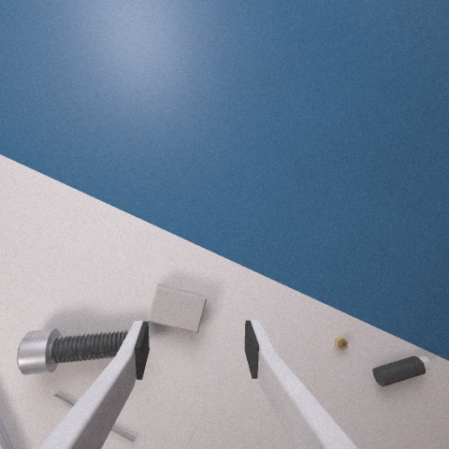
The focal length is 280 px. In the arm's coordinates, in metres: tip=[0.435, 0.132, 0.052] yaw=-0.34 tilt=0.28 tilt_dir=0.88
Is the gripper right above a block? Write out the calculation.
Block: at (177, 308)
Spot straight below the gripper: (185, 295)
Error right in the picture ≈ -0.007 m
Error up in the picture ≈ -0.011 m
Picture right, in the arm's axes = (cos(yaw), sin(yaw)) = (cos(-0.34), sin(-0.34)) = (0.943, -0.333)
Picture up, in the arm's axes = (-sin(yaw), cos(yaw)) = (0.333, 0.943)
Move = error right · picture right + error up · picture up = -0.007 · (0.943, -0.333) + (-0.011) · (0.333, 0.943) = (-0.010, -0.008) m
Target = tip + move = (0.435, 0.132) + (-0.010, -0.008) = (0.425, 0.124) m
Distance to move = √((-0.010)² + (-0.008)²) = 0.013 m
Lined up (within 0.02 m)? 0.013 < 0.02, so yes
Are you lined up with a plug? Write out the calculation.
Plug: at (400, 370)
Spot straight below the gripper: (185, 295)
Error right in the picture ≈ 0.189 m
Error up in the picture ≈ -0.071 m
Picture right, in the arm's axes = (cos(yaw), sin(yaw)) = (cos(-0.34), sin(-0.34)) = (0.943, -0.333)
Picture up, in the arm's axes = (-sin(yaw), cos(yaw)) = (0.333, 0.943)
Move = error right · picture right + error up · picture up = 0.189 · (0.943, -0.333) + (-0.071) · (0.333, 0.943) = (0.155, -0.130) m
Target = tip + move = (0.435, 0.132) + (0.155, -0.130) = (0.590, 0.002) m
Distance to move = √(0.155² + (-0.130)²) = 0.202 m
Lined up (within 0.02 m)? 0.202 ≥ 0.02, so no
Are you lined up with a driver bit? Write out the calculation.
Driver bit: at (114, 429)
Spot straight below the gripper: (185, 295)
Error right in the picture ≈ -0.058 m
Error up in the picture ≈ -0.110 m
Picture right, in the arm's axes = (cos(yaw), sin(yaw)) = (cos(-0.34), sin(-0.34)) = (0.943, -0.333)
Picture up, in the arm's axes = (-sin(yaw), cos(yaw)) = (0.333, 0.943)
Move = error right · picture right + error up · picture up = -0.058 · (0.943, -0.333) + (-0.110) · (0.333, 0.943) = (-0.091, -0.084) m
Target = tip + move = (0.435, 0.132) + (-0.091, -0.084) = (0.344, 0.048) m
Distance to move = √((-0.091)² + (-0.084)²) = 0.124 m
Lined up (within 0.02 m)? 0.124 ≥ 0.02, so no
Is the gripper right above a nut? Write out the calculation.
Nut: at (342, 345)
Spot straight below the gripper: (185, 295)
Error right in the picture ≈ 0.143 m
Error up in the picture ≈ -0.052 m
Picture right, in the arm's axes = (cos(yaw), sin(yaw)) = (cos(-0.34), sin(-0.34)) = (0.943, -0.333)
Picture up, in the arm's axes = (-sin(yaw), cos(yaw)) = (0.333, 0.943)
Move = error right · picture right + error up · picture up = 0.143 · (0.943, -0.333) + (-0.052) · (0.333, 0.943) = (0.118, -0.097) m
Target = tip + move = (0.435, 0.132) + (0.118, -0.097) = (0.553, 0.035) m
Distance to move = √(0.118² + (-0.097)²) = 0.153 m
Lined up (within 0.02 m)? 0.153 ≥ 0.02, so no
